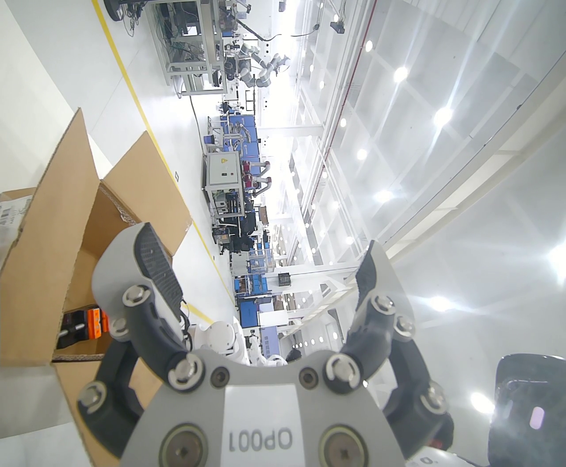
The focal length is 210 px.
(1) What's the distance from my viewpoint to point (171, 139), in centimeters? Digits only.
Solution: 292.9
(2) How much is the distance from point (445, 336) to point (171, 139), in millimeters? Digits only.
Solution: 5147
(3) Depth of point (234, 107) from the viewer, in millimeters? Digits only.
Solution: 6583
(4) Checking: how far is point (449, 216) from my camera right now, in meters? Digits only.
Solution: 3.169
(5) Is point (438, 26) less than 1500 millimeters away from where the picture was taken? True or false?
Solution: false
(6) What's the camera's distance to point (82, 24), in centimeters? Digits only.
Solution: 121.4
